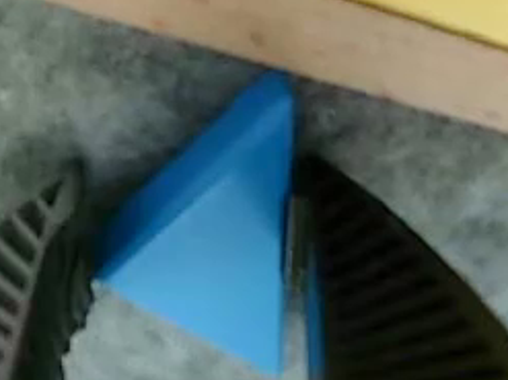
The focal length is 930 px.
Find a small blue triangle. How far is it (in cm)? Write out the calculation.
Location: (194, 243)
Edge pixels: (118, 214), (285, 223)
Size in pixels = sqrt((285 - 118)^2 + (223 - 214)^2) = 167 px
Actual size ≈ 2.1 cm
Depth = focal length * actual size / size in pixels = 930 * 2.1 / 167 = 11.7 cm
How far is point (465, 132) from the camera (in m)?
0.119
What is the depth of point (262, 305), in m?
0.121
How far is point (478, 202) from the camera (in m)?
0.126
